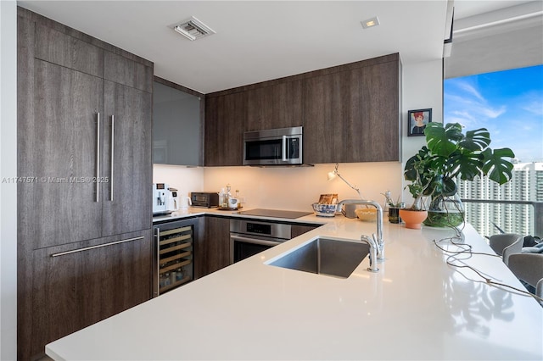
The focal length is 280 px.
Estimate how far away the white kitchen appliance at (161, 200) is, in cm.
283.4
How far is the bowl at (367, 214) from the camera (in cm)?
241.7
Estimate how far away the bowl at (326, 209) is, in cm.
271.3
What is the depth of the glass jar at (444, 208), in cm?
209.0
